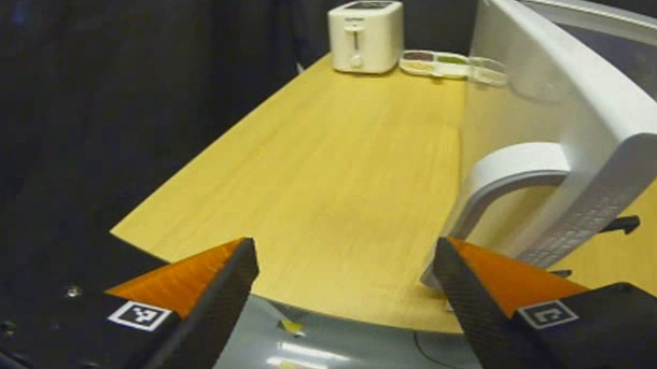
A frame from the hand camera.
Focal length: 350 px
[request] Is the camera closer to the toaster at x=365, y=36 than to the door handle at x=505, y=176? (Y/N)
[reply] N.
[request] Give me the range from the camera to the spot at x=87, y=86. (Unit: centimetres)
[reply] 45.2 cm.
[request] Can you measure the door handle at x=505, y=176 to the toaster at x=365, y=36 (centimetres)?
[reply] 53.1 cm.
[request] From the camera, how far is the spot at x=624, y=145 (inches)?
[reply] 3.1 in.
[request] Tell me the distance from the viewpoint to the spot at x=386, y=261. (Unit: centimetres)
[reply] 30.2 cm.
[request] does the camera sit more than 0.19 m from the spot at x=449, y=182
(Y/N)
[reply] Y.
